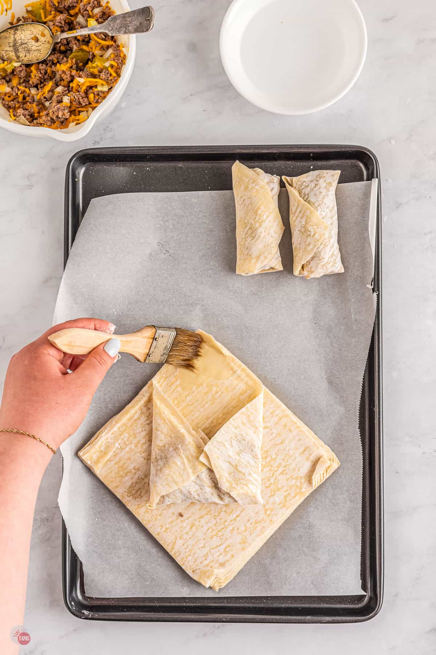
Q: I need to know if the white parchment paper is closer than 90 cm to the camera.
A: yes
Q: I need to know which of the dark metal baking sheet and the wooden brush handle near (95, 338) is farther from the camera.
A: the dark metal baking sheet
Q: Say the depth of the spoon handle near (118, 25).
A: 60.3 cm
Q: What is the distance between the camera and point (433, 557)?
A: 65.0 cm
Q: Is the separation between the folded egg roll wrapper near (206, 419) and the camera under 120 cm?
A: yes
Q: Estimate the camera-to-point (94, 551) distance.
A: 61.6 cm
